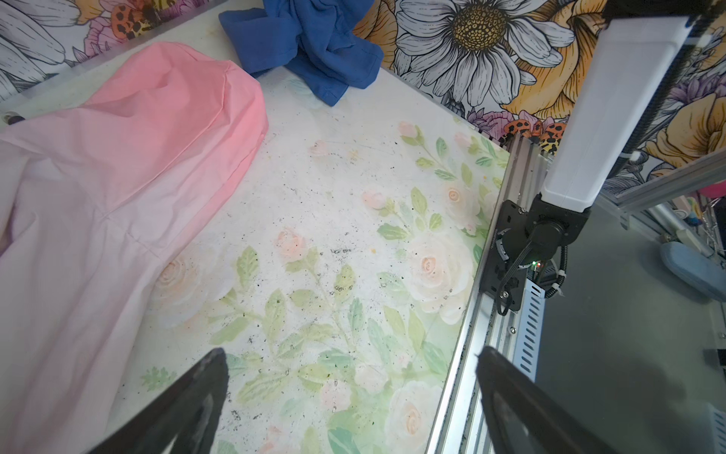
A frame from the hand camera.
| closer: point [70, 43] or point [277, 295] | Point [277, 295] |
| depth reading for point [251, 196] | 15.4 in |
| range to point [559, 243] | 14.4 in |
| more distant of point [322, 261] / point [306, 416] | Point [322, 261] |
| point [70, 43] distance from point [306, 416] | 24.9 in |
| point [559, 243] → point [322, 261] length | 13.5 in |
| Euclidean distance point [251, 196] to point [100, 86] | 11.7 in |
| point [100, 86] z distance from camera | 15.9 in |
